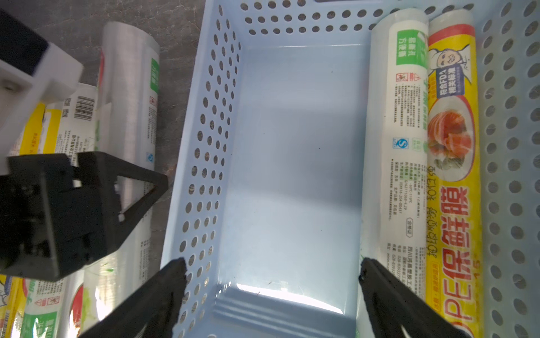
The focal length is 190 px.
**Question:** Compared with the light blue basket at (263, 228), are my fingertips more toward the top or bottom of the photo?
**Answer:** bottom

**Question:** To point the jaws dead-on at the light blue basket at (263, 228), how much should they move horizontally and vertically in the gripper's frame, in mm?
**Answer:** left 9 mm, then down 65 mm

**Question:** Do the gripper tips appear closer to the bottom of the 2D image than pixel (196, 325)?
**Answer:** no

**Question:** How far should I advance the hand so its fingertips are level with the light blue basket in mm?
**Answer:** 98 mm

